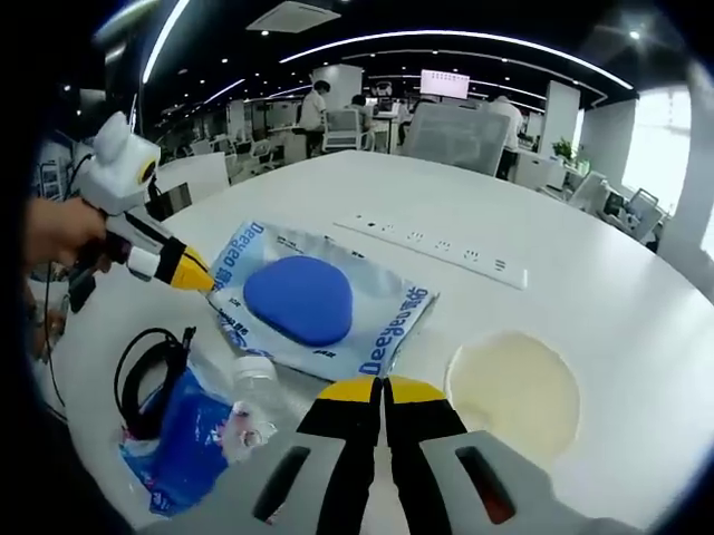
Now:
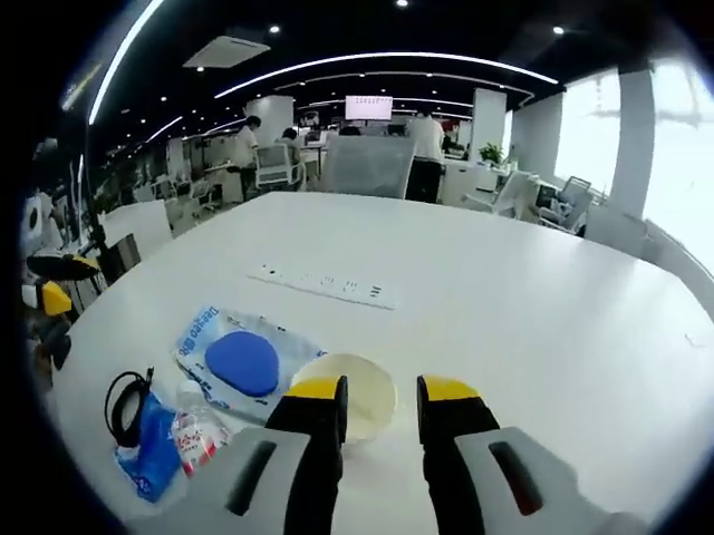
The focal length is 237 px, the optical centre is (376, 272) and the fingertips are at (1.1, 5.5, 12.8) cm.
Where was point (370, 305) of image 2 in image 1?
[497, 281]
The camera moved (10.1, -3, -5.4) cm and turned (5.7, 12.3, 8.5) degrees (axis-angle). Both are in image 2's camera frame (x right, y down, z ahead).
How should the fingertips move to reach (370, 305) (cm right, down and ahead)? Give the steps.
Same point in image 1: (497, 281)
Lens distortion: too large to triangulate
Estimated depth ≈ 35.3 cm
Right of the camera ≈ -0.8 cm
Down from the camera ≈ 5.1 cm
From the fingertips = (right, down, depth) - fingertips = (-0.8, 5.1, 35.3) - (1.1, 5.5, 12.8) = (-1.9, -0.4, 22.5) cm
Between the fingers? no
